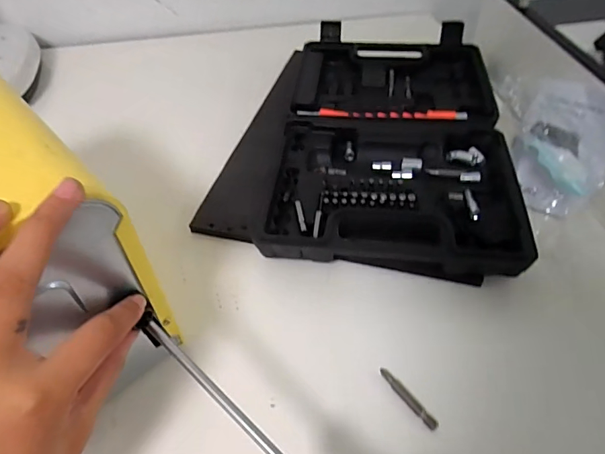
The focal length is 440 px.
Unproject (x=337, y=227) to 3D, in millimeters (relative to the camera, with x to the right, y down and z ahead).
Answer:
(27, 0, 343)

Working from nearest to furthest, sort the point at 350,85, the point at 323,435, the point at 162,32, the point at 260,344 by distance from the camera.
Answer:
the point at 323,435
the point at 260,344
the point at 350,85
the point at 162,32

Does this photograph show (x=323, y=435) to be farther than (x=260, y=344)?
No

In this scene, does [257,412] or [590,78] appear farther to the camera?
[590,78]

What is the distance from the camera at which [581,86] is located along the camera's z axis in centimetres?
38.3

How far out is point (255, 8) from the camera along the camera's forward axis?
0.66m

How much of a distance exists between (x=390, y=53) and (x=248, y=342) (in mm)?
390

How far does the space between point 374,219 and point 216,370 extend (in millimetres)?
161

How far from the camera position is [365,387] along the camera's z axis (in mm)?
290

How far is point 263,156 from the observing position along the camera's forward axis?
0.42 m

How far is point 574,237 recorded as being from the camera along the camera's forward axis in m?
0.35

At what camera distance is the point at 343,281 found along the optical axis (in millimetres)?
355

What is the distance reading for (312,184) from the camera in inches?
15.58

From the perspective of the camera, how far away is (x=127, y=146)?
451 mm

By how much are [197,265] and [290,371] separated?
0.12 meters

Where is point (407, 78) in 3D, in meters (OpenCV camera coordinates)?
(0.123, -0.176, 0.519)

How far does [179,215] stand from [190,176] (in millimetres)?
50

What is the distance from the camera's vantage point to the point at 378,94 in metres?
0.50

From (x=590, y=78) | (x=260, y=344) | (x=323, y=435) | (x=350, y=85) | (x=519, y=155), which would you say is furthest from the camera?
(x=350, y=85)

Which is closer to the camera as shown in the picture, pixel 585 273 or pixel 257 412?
pixel 257 412

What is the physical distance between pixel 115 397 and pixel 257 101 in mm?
356

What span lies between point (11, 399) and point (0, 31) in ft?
2.01

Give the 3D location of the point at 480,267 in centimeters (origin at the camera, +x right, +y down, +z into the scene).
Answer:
(13.2, 3.0, 32.5)
